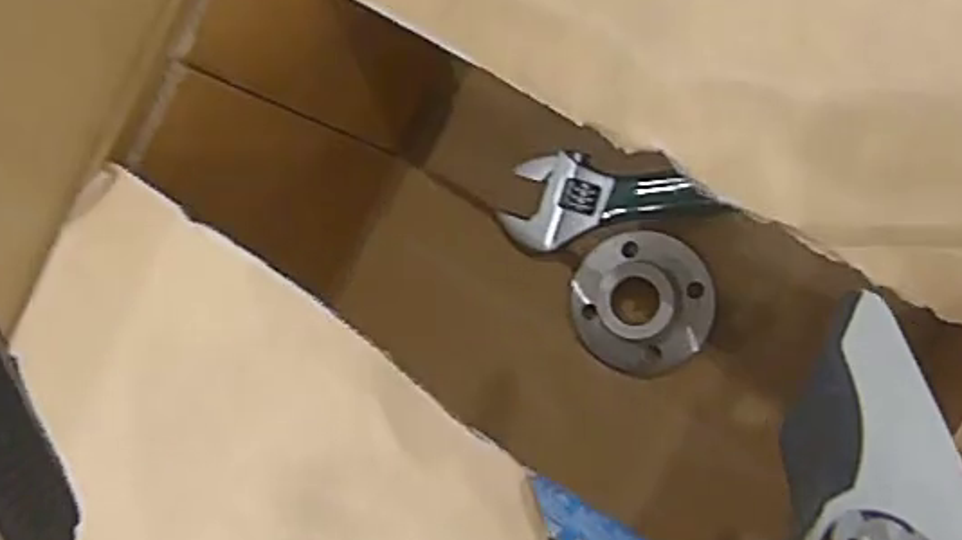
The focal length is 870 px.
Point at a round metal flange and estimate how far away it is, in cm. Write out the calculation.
Pixel: (656, 267)
Edges: (570, 303), (714, 303)
Apparent span = 714 - 570 = 144 px
True span ~ 5.7 cm
Depth = focal length * true span / apparent span = 870 * 5.7 / 144 = 34.4 cm
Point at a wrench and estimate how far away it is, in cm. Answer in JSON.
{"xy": [584, 200], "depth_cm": 36.1}
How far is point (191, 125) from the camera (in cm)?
28.3
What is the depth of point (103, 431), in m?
0.245
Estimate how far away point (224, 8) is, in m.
0.269
